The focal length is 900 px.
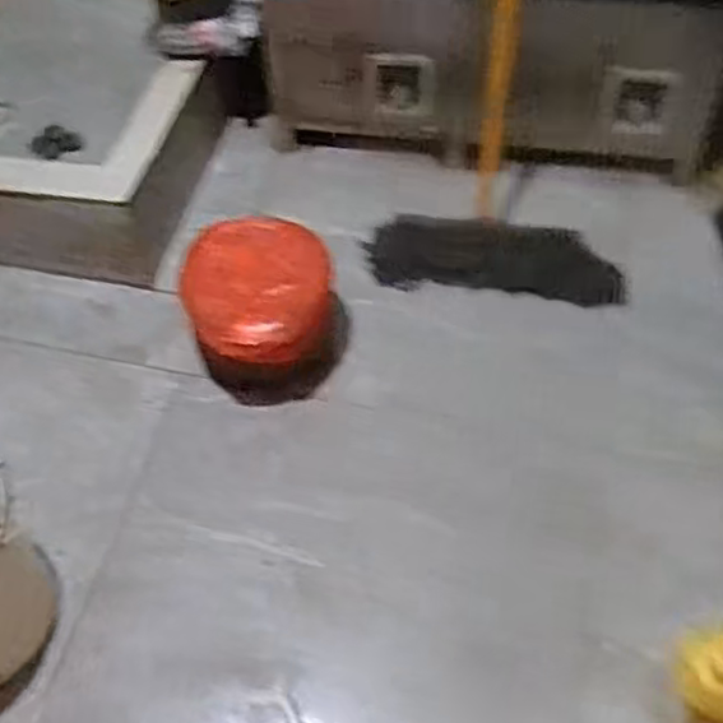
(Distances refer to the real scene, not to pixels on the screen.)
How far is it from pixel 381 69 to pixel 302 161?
353 mm

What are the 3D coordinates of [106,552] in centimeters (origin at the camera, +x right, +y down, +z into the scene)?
(-47.0, 35.3, 163.2)

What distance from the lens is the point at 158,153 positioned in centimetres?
215.8

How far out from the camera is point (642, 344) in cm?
181.2

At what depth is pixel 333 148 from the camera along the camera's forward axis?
2486 mm

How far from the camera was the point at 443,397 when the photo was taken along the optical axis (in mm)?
1847

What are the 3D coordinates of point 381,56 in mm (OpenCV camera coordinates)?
(49, -753, 2247)

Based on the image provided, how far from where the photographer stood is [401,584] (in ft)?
5.315

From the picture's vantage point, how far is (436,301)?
1.998 meters

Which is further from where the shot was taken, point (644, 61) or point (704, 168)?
point (704, 168)

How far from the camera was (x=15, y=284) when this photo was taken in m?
2.147

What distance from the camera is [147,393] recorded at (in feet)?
6.149

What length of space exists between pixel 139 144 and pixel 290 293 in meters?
0.642

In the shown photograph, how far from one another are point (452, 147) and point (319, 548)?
124.9cm

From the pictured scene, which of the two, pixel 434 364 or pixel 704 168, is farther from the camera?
pixel 704 168

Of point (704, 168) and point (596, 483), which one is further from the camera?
point (704, 168)

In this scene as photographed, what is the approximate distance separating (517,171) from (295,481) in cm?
91.5

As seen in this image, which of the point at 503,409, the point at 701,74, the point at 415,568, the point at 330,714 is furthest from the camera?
the point at 701,74

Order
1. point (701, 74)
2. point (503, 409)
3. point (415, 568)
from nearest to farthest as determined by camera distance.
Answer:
point (415, 568) → point (503, 409) → point (701, 74)

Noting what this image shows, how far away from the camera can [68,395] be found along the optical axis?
6.203 ft

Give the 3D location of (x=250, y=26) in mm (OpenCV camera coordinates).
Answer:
(-284, -857, 2300)

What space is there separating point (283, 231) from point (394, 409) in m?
0.438

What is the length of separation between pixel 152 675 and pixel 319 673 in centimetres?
28.3
